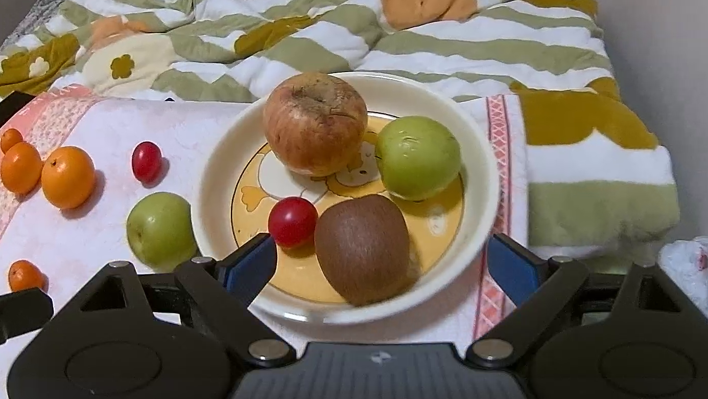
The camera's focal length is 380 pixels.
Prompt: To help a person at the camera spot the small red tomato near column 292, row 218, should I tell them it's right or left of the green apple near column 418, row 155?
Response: left

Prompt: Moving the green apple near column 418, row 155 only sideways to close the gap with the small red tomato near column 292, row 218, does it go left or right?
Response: left

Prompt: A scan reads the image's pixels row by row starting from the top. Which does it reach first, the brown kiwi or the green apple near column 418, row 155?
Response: the green apple

